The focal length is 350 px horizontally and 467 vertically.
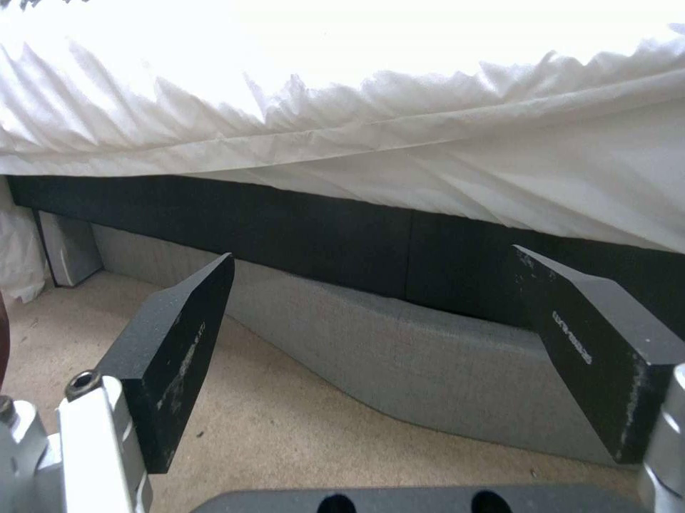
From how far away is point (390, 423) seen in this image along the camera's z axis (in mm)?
668

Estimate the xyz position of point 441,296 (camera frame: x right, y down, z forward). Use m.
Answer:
(0.170, 0.049, 0.603)

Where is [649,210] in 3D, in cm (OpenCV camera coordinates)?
(40.3, -4.8, 45.4)

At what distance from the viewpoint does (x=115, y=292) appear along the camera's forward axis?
946mm

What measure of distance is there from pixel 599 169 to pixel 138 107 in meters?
0.705

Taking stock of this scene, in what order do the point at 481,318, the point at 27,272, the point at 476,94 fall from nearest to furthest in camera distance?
the point at 476,94 < the point at 481,318 < the point at 27,272

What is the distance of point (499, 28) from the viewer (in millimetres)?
412

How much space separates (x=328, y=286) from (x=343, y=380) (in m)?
0.155

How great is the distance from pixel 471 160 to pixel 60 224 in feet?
3.258

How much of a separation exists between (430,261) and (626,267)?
28.0 centimetres

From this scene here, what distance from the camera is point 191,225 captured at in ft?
2.346

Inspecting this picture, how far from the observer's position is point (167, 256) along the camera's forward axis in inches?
36.04

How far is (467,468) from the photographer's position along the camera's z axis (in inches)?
23.94

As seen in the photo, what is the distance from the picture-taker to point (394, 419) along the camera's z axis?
2.211 feet

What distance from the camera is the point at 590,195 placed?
46.9 cm

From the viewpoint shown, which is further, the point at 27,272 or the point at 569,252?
the point at 27,272

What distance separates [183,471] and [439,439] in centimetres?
45.1

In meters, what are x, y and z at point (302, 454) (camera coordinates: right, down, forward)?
(-0.070, 0.258, 0.608)

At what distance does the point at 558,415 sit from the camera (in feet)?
1.941

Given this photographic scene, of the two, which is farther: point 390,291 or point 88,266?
point 88,266

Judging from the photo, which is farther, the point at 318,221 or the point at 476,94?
the point at 318,221

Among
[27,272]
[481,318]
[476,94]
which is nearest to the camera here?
[476,94]

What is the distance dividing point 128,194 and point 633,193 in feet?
2.907
